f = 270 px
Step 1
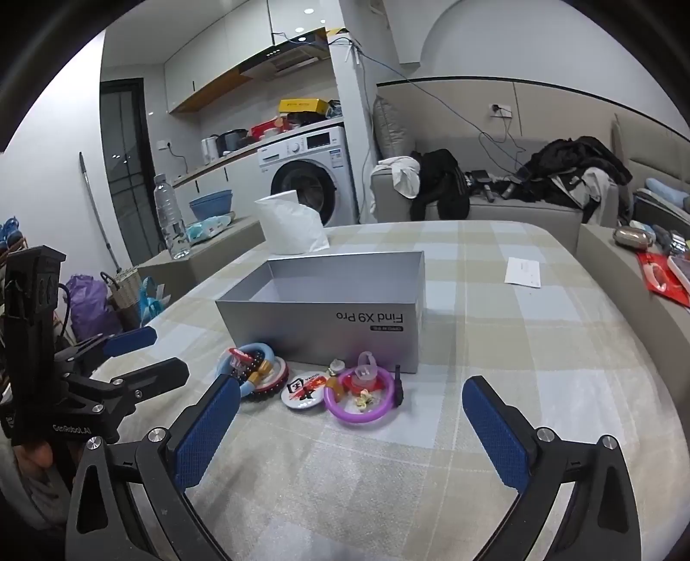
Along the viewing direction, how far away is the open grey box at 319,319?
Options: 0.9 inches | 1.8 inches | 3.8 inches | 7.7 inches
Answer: 7.7 inches
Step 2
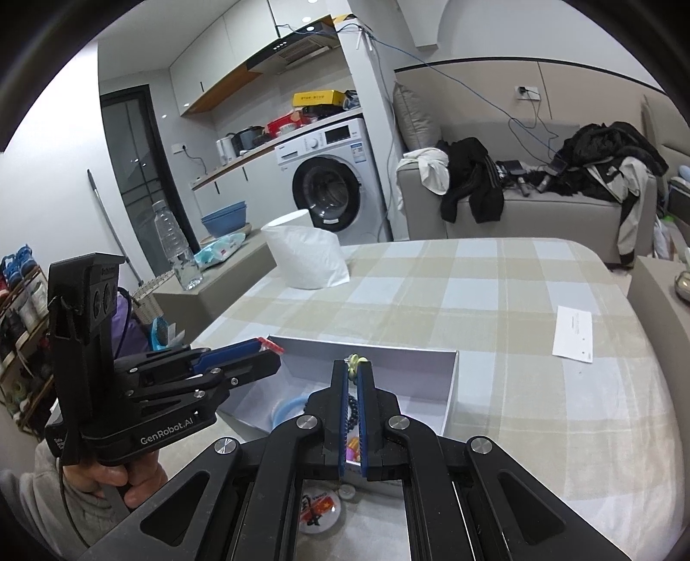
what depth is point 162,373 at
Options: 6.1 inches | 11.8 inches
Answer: 6.1 inches
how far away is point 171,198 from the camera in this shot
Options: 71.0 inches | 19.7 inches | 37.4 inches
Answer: 71.0 inches
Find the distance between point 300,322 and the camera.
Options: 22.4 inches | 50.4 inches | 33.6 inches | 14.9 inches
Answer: 14.9 inches
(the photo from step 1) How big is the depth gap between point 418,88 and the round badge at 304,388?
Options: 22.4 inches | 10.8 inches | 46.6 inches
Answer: 46.6 inches
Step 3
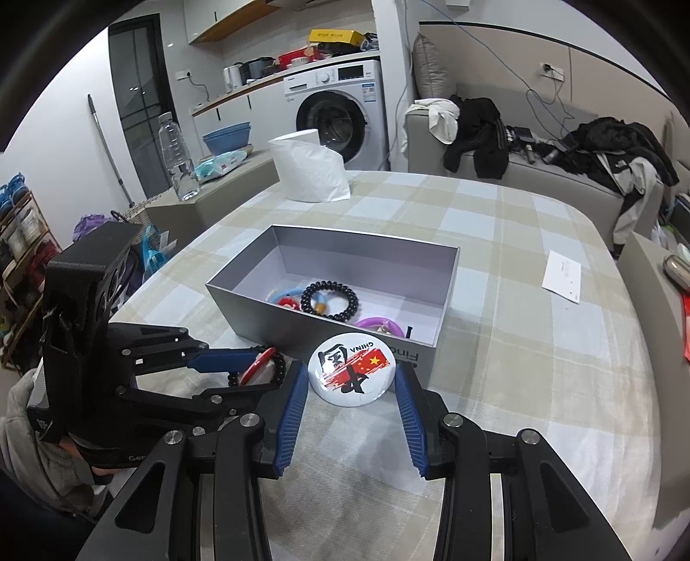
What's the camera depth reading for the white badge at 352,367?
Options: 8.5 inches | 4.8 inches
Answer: 4.8 inches
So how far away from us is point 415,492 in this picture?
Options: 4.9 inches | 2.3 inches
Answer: 4.9 inches
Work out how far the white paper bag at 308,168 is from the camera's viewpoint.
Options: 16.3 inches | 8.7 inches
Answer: 16.3 inches
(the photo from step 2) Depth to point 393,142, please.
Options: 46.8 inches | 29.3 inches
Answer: 46.8 inches
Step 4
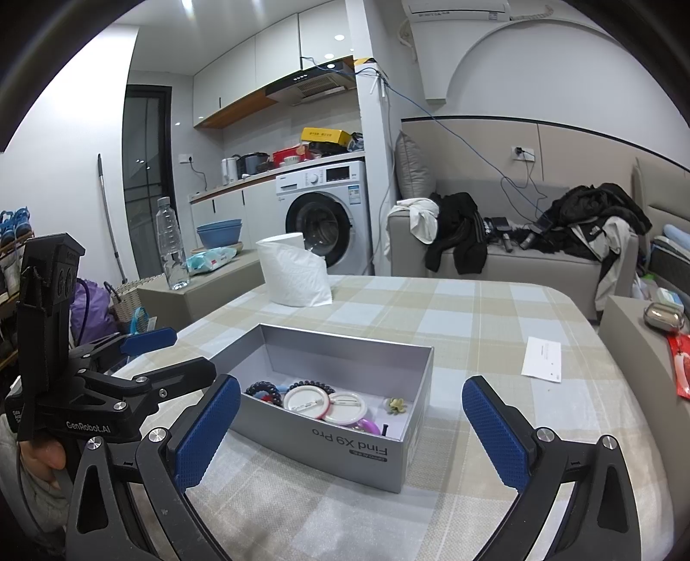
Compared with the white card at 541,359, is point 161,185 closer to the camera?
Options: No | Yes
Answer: No
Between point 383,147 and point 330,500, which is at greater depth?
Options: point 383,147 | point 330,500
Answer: point 383,147
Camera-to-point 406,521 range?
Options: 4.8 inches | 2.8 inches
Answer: 4.8 inches
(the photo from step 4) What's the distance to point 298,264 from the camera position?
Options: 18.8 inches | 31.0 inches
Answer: 18.8 inches
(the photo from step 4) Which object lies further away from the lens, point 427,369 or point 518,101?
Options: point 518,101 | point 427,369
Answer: point 518,101
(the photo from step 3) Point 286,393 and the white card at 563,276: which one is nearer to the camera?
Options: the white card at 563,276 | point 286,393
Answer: point 286,393
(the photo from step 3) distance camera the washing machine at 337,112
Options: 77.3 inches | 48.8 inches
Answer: 48.8 inches
